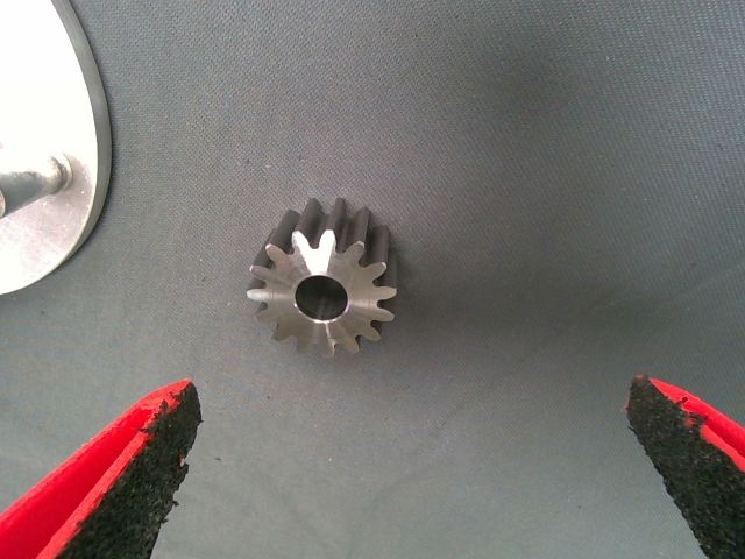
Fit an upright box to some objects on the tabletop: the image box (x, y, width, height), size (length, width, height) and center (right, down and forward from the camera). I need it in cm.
- metal gear: [247, 198, 150, 158], [4.0, 3.8, 2.5], [-1.3, -0.2, 13.5] cm

